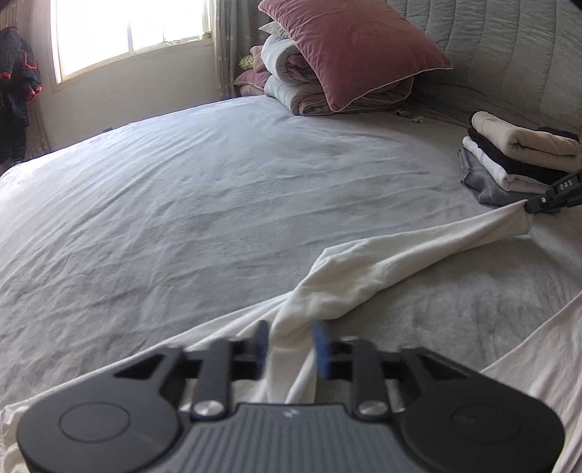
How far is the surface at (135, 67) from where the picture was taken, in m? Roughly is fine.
1.76 meters.
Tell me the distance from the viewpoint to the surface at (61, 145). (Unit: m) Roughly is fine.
1.76 meters.
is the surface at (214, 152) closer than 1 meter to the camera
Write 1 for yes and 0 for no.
1
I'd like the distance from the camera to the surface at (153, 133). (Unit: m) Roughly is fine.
0.86 meters.
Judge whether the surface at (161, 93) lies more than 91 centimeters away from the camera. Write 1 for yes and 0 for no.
1
